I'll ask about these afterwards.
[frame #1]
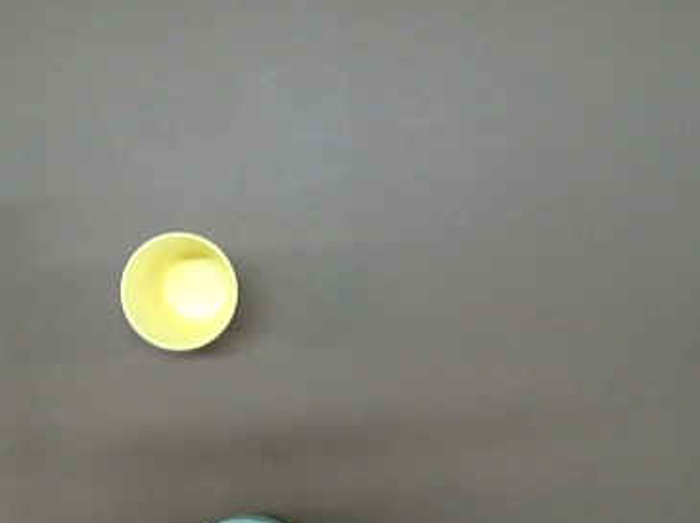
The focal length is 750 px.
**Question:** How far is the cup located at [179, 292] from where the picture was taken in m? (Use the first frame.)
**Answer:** approx. 0.553 m

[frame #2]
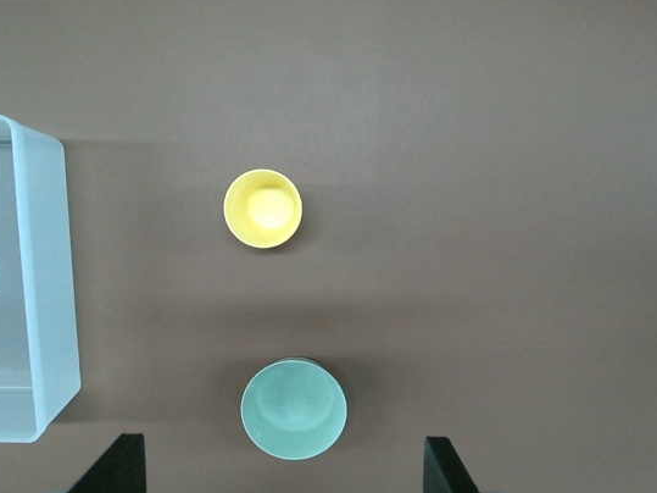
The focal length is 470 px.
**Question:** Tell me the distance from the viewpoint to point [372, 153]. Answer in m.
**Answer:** approx. 0.541 m

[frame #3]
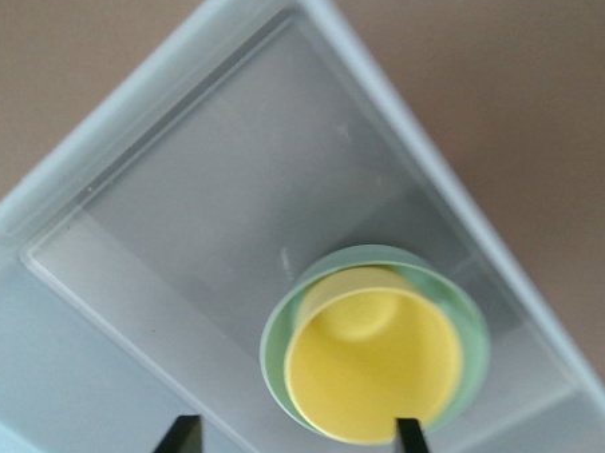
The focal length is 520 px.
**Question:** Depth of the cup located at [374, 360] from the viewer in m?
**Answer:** approx. 0.294 m

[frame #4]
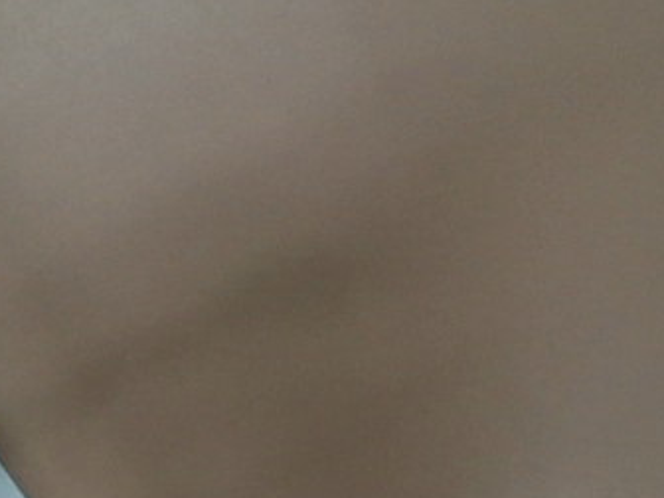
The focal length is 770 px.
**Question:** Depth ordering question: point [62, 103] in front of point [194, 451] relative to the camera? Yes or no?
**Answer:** yes

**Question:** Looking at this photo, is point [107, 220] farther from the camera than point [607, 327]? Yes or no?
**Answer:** no

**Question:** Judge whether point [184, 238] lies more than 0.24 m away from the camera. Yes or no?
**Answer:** yes

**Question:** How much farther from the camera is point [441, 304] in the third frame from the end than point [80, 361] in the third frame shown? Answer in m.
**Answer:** 0.246 m

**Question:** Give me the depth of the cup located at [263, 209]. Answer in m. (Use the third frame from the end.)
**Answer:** approx. 0.537 m

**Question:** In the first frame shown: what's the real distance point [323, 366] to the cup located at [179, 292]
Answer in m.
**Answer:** approx. 0.124 m

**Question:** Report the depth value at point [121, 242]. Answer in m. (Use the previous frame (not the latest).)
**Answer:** approx. 0.310 m

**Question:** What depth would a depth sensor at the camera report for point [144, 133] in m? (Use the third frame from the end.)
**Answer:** approx. 0.531 m

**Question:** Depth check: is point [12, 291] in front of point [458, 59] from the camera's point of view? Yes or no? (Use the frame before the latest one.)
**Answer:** no

